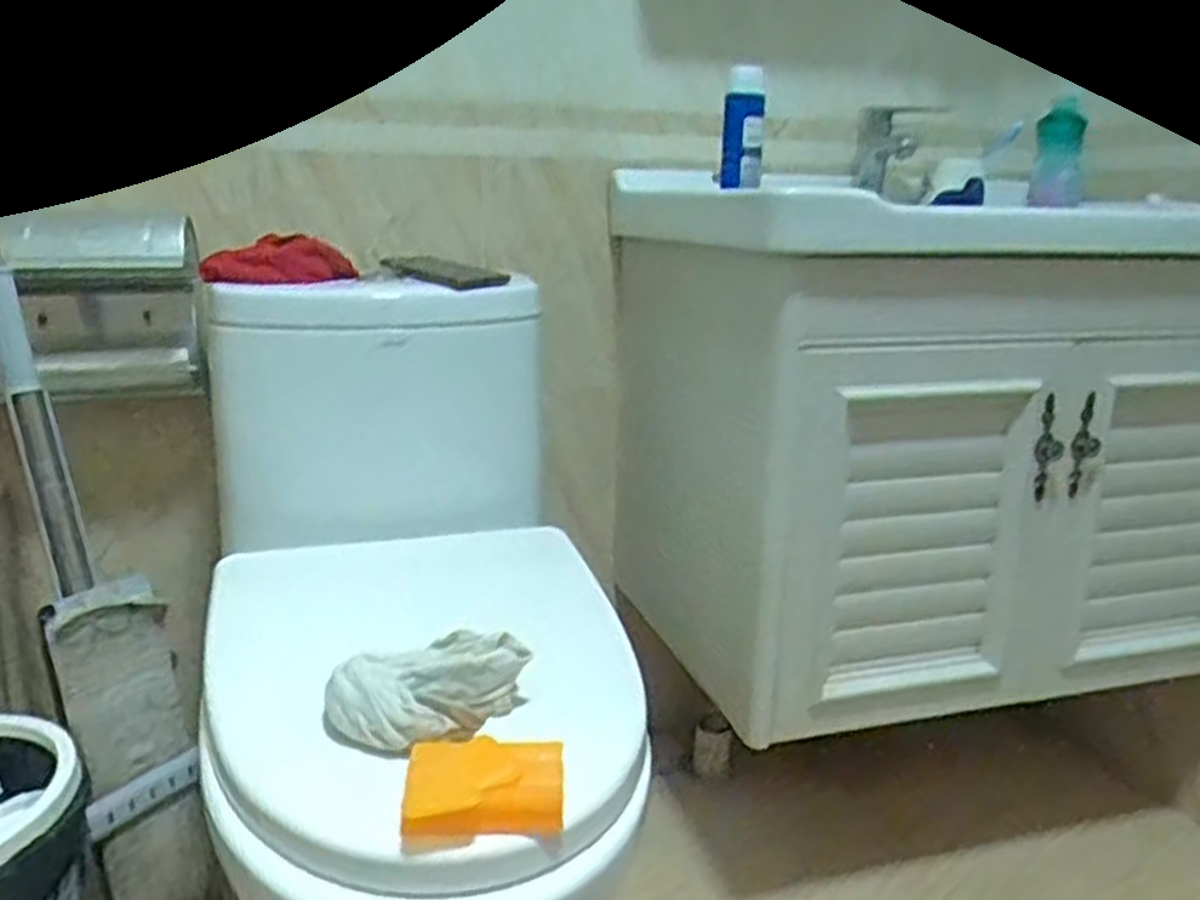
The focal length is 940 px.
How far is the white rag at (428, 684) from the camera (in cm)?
69.2
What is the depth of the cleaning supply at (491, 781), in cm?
59.6
